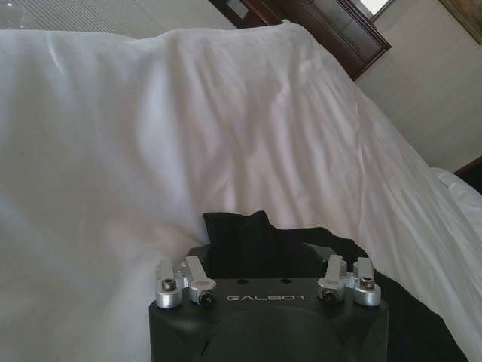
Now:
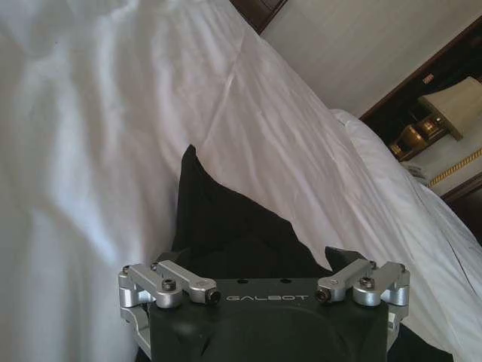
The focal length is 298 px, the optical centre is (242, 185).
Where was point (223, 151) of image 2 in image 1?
[373, 235]
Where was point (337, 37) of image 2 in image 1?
[434, 88]
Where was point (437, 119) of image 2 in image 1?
out of view
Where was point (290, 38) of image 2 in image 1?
[381, 87]
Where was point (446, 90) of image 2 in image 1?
out of view
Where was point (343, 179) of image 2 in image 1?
[465, 258]
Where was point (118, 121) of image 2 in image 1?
[306, 210]
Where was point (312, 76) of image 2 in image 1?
[401, 126]
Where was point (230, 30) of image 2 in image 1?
[347, 95]
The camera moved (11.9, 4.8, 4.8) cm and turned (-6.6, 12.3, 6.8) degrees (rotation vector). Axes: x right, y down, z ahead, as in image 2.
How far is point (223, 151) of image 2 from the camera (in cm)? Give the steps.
In image 1: (373, 235)
Lens distortion: small
With the camera's turn undone = (373, 235) rotated by (6.6, -12.3, -6.8) degrees = (304, 187)
Shift in x = 304 − 223 = 81 px
Pixels from centre = 304 − 242 = 62 px
Depth = (focal length × move right − pixels from centre × move ahead) / shift = (298 × 11.9 − 62 × 4.8) / 81 = (3546.2 − 297.6) / 81 = 3248.6 / 81 = 40.1 cm
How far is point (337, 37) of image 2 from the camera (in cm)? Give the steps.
In image 1: (434, 88)
Lens distortion: small
With the camera's turn undone = (434, 88) rotated by (6.6, -12.3, -6.8) degrees = (346, 43)
Shift in x = 346 − 337 = 9 px, too small to triangulate
Depth ≈ 310.5 cm
